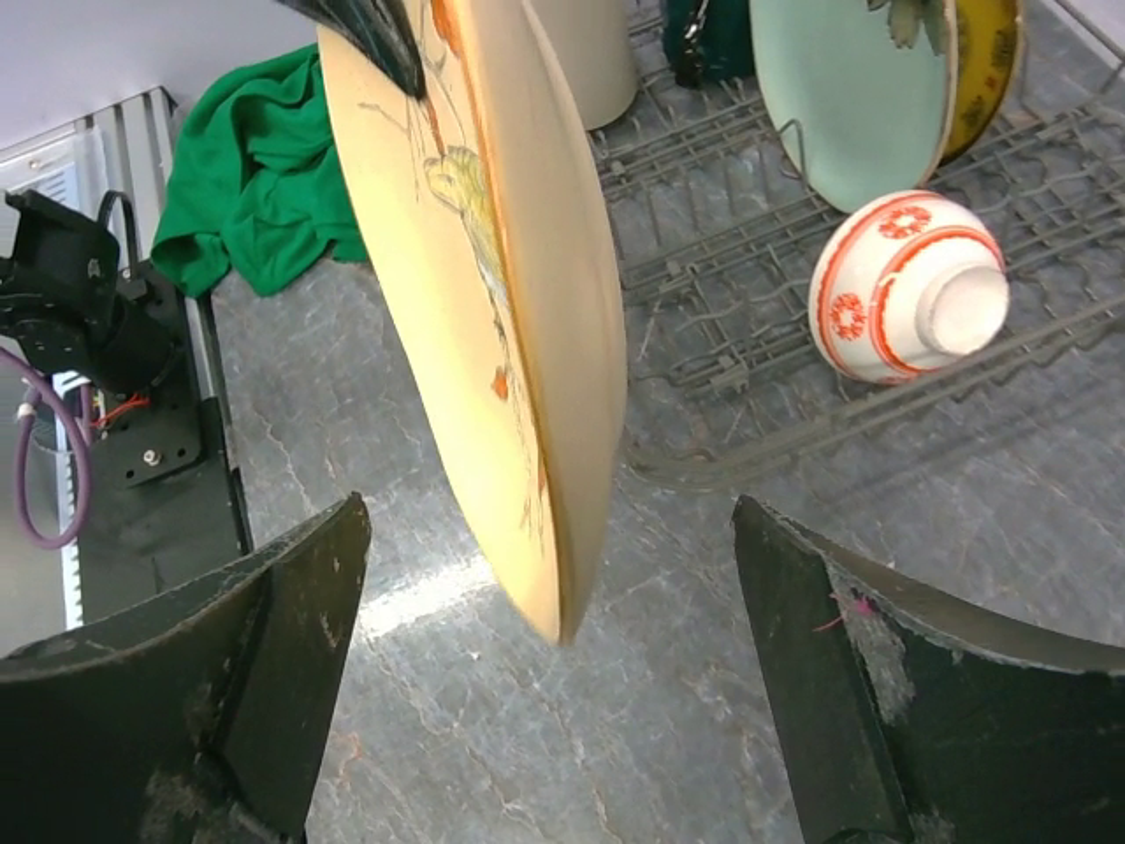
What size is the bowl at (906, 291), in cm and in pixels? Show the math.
Physical span ≈ 9.8 cm
Opposite edges: (863, 207), (943, 366)
Span in pixels = √((943 − 863)² + (366 − 207)²) = 178 px
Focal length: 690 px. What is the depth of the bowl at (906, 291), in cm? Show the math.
Depth = focal length × physical span / span in pixels = 690 × 9.8 / 178 = 38.0 cm
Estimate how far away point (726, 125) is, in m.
0.53
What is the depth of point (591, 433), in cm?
11.1
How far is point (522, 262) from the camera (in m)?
0.09
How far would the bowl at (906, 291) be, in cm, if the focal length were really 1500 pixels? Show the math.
Depth = focal length × physical span / span in pixels = 1500 × 9.8 / 178 = 82.6 cm
